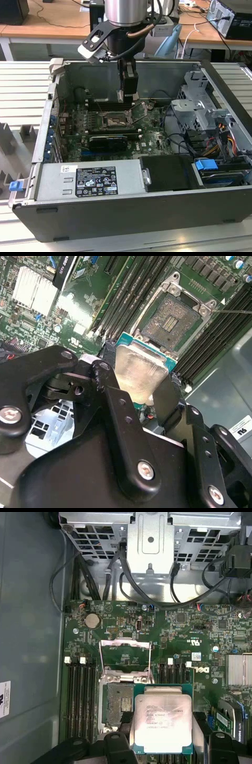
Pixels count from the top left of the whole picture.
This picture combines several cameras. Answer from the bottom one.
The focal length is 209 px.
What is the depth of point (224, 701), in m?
0.24
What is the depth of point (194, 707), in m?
0.28
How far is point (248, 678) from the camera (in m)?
0.28
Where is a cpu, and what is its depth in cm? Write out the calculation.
Location: (161, 719)
Endpoints: (161, 686), (161, 753)
Size in the image = 753 - 686 = 67 px
Actual size: about 4.9 cm
Distance = focal length * actual size / size in the image = 209 * 4.9 / 67 = 15.3 cm
